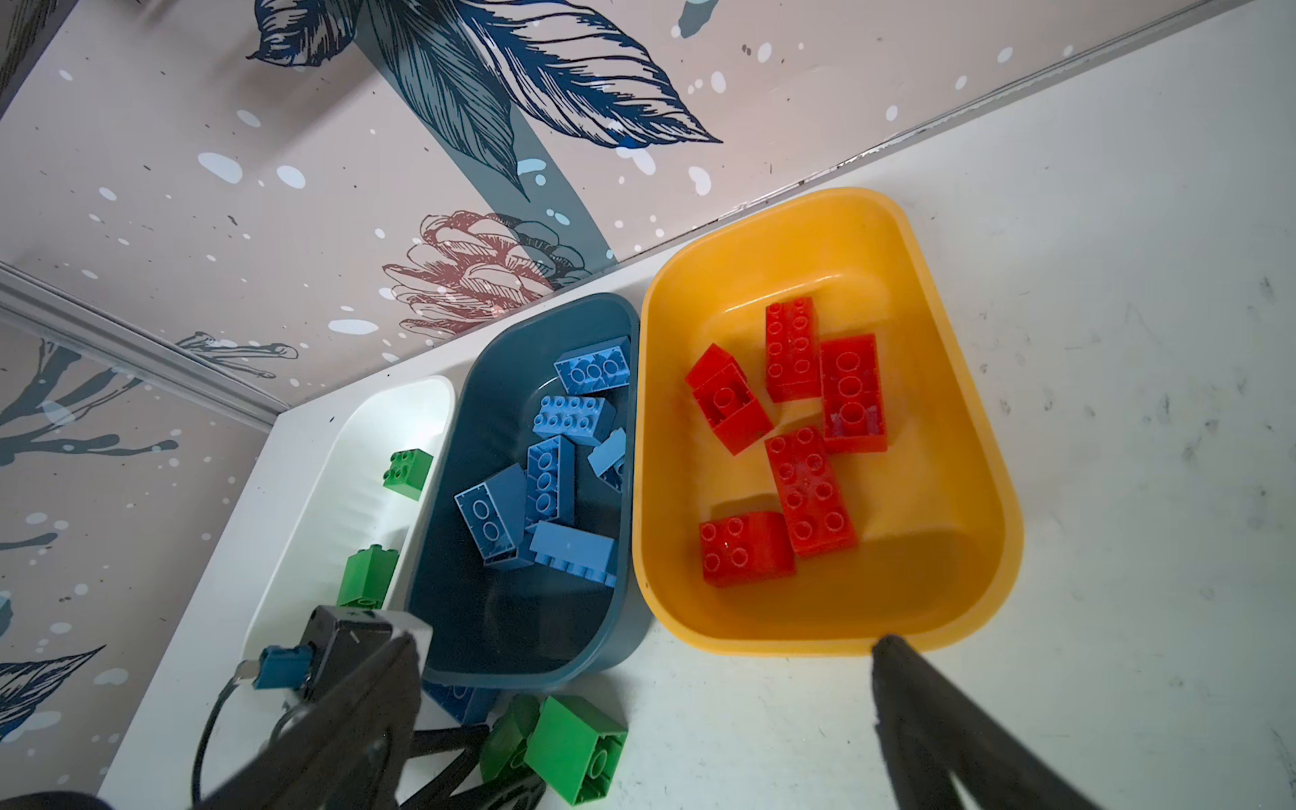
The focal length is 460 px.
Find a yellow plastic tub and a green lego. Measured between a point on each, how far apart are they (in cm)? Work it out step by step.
Yellow plastic tub: pixel (925, 580), depth: about 22.2 cm
Green lego: pixel (578, 738), depth: about 23.7 cm
Difference across the image: about 19.0 cm
Depth difference = 23.7 - 22.2 = 1.5 cm
Total distance = sqrt(difference across the image^2 + depth difference^2) = sqrt(19.0^2 + 1.5^2) = 19.1 cm
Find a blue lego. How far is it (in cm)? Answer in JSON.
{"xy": [569, 549], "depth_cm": 29.0}
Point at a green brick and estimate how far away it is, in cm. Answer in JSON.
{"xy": [412, 462], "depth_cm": 40.0}
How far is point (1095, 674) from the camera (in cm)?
18.3
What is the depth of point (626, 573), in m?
0.230
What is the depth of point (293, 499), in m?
0.556
